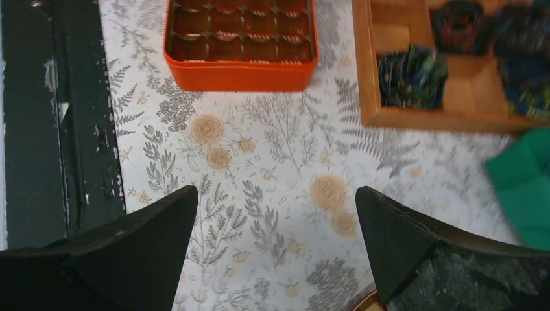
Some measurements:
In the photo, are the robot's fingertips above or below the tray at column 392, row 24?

below

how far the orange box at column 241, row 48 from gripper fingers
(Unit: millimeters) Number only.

260

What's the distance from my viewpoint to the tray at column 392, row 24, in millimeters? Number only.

424

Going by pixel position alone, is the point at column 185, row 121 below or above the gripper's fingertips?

above

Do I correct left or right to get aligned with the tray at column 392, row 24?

right

